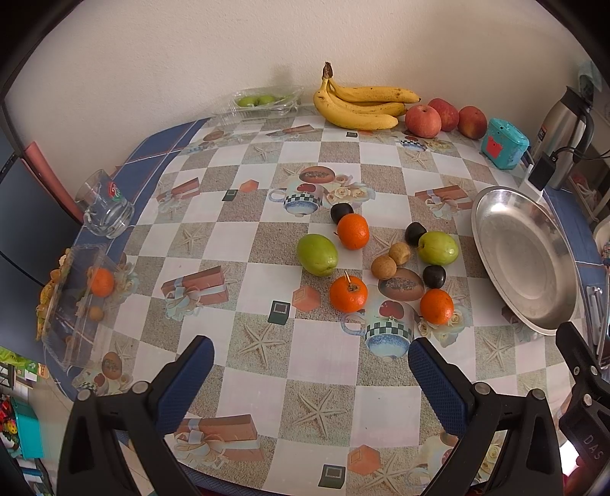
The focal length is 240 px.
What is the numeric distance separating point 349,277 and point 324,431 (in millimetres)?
148

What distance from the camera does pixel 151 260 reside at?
0.291 meters

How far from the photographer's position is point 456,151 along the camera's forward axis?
344 millimetres

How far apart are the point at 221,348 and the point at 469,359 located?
266 millimetres

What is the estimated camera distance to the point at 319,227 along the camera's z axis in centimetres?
28.6

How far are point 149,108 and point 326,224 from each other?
2.244 ft

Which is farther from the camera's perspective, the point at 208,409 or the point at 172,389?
the point at 208,409

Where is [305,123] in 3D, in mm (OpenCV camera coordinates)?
(-7, -298, 416)

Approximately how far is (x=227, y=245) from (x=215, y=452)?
247 mm

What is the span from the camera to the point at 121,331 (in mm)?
241

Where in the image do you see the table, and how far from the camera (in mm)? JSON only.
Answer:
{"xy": [313, 388], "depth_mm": 201}

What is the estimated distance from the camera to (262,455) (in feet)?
0.556

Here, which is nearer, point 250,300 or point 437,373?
point 437,373

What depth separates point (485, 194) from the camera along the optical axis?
0.253 metres

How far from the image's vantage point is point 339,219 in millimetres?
272

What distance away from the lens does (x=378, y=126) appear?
14.34 inches

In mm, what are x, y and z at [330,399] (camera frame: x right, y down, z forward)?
(20, 122, 194)

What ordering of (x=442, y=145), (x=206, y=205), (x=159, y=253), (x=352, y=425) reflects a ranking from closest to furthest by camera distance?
(x=352, y=425) < (x=159, y=253) < (x=206, y=205) < (x=442, y=145)
